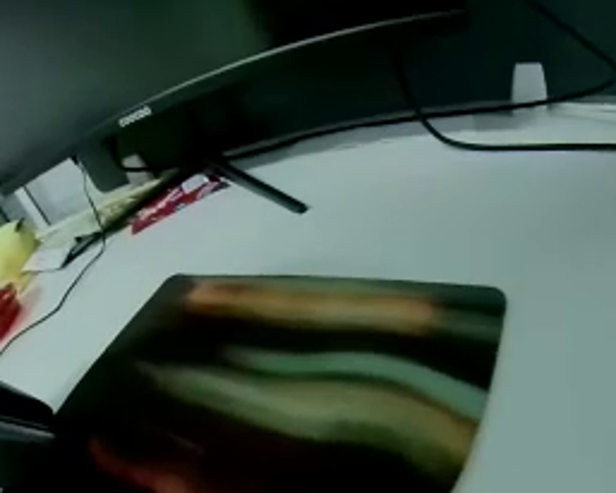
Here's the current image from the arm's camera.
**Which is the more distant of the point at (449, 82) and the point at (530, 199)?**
the point at (449, 82)

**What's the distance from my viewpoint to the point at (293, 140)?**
about 19.6 inches

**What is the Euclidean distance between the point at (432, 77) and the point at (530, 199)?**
about 10.0 inches

